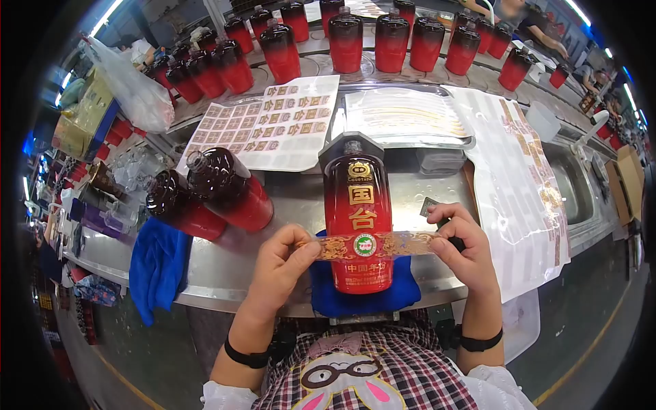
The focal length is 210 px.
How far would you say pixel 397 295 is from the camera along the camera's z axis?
27.0 cm

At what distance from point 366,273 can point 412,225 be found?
0.17 metres

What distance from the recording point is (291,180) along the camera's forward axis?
0.39 meters

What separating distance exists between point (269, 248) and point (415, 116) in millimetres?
360

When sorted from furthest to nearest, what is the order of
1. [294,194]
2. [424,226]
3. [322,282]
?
[294,194] → [424,226] → [322,282]

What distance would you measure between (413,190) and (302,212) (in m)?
0.21

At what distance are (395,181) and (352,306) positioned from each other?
0.23 metres

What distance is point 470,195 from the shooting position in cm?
36.3

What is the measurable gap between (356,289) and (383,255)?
5.6cm

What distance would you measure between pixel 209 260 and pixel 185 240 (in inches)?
3.22

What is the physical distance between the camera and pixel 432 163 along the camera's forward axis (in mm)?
350

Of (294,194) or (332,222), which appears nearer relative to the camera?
(332,222)

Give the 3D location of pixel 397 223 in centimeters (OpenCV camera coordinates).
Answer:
(10.3, 1.3, 35.9)

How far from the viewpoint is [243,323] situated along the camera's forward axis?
0.22 metres

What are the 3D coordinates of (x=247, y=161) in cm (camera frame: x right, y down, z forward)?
(-16.1, -9.5, 33.9)

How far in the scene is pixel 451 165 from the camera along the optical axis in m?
0.35

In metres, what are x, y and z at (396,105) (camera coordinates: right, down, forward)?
(0.120, -0.228, 0.384)

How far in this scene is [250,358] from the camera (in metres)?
0.23

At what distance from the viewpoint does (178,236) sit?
359 millimetres

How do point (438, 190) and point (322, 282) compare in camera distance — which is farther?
point (438, 190)

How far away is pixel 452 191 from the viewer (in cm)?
36.6

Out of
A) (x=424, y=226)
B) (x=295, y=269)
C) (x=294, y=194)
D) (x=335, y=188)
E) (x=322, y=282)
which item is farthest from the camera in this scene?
(x=294, y=194)

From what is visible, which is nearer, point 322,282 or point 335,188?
point 335,188
